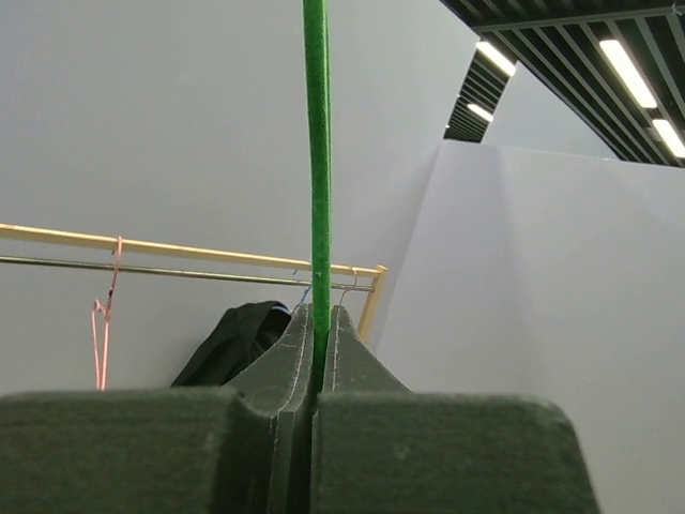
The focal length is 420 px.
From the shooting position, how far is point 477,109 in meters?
3.746

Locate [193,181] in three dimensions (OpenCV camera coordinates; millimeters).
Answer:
(-289, -153, 793)

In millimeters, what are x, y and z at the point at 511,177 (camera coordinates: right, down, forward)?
(407, -209, 1026)

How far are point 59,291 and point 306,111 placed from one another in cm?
58.3

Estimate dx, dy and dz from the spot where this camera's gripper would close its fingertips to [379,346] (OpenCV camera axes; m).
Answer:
(0.110, 0.238, 1.129)

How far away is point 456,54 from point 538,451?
1277 mm

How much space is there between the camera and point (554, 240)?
928 millimetres

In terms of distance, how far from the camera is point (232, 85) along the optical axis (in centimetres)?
78.2

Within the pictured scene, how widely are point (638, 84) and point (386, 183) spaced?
3646 millimetres

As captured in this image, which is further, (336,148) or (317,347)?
(336,148)

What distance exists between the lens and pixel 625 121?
421.7cm

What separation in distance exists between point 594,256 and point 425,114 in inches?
21.93

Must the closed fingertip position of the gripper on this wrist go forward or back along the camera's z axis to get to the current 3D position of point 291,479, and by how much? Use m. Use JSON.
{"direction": "back", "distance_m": 0.088}

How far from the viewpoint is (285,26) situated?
0.808m

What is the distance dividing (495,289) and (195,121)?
0.763 m

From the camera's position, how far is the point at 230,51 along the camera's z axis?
76.1 centimetres

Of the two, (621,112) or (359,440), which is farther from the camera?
(621,112)

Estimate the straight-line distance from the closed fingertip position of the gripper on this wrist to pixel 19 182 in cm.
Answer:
70.0

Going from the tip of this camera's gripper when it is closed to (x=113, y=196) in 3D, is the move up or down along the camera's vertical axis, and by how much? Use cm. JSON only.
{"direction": "up", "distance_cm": 13.2}

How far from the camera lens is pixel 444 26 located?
1.077m

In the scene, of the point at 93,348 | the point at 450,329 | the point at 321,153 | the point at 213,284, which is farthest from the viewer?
the point at 450,329

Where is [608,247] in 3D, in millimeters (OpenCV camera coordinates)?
(536, -29, 846)

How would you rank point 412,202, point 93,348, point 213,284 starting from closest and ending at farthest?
point 93,348 < point 213,284 < point 412,202

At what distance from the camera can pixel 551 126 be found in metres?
1.471

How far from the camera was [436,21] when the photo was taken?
3.455 feet

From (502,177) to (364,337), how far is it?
0.548 meters
